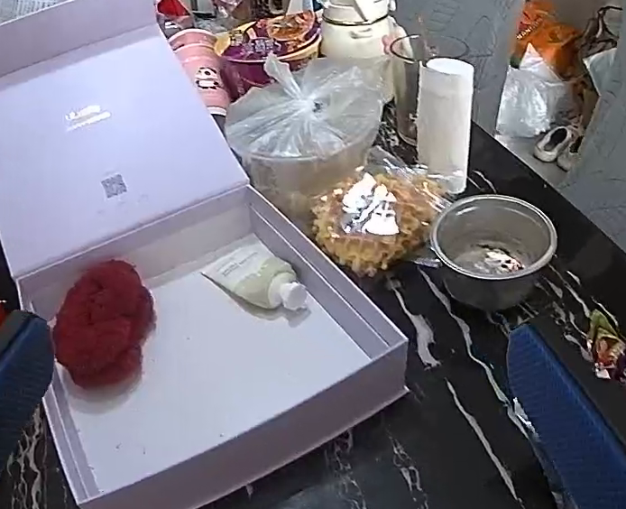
Looking through the camera, the spot at pixel (188, 393) is about 15.2 inches away.
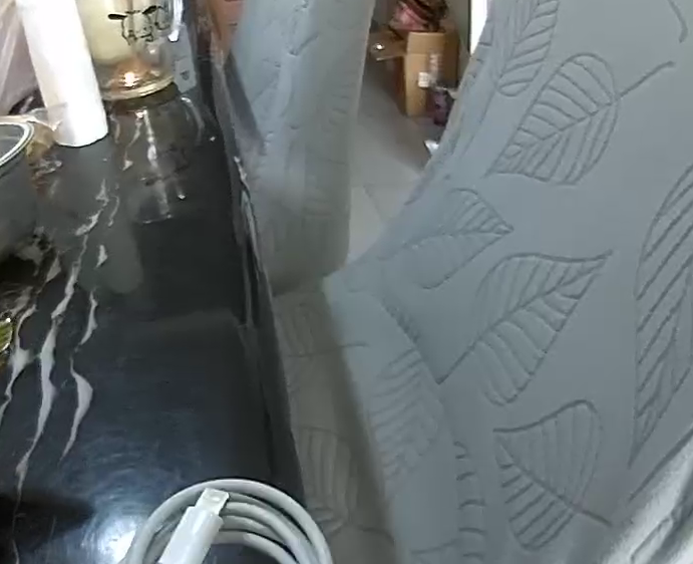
Looking through the camera, the spot at pixel (420, 44) is about 86.3 inches away.
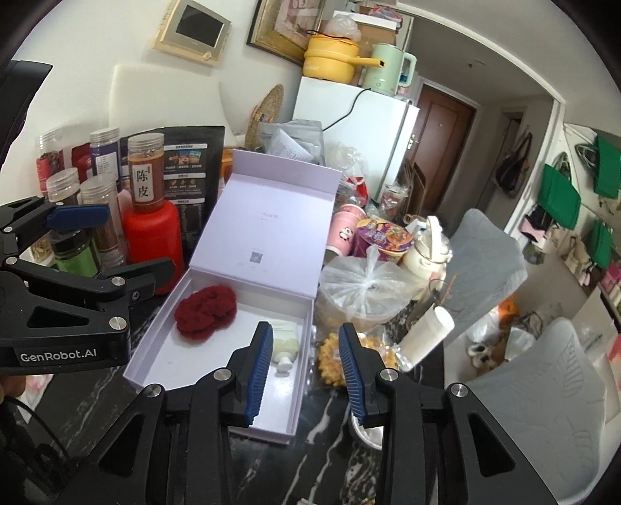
Looking through the camera, the spot at pixel (132, 390) is about 9.4 inches away.
